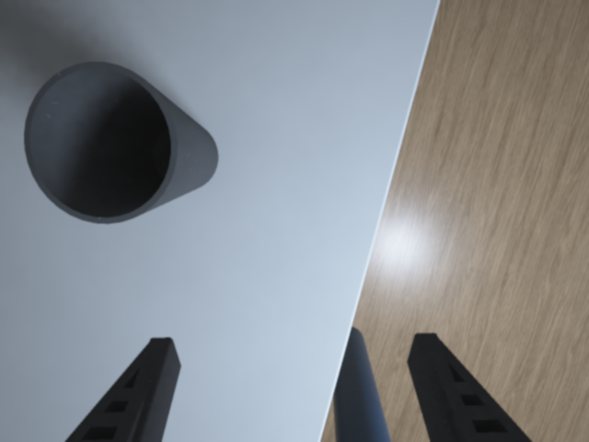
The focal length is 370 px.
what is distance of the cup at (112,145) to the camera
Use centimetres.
22.9
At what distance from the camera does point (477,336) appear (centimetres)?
94.5
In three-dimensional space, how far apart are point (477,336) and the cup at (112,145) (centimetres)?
98.2
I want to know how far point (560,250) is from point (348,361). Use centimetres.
59.2
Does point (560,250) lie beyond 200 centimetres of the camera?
nope
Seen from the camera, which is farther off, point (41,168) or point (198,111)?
point (198,111)
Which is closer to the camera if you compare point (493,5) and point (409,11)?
point (409,11)
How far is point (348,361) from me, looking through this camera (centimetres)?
78.3
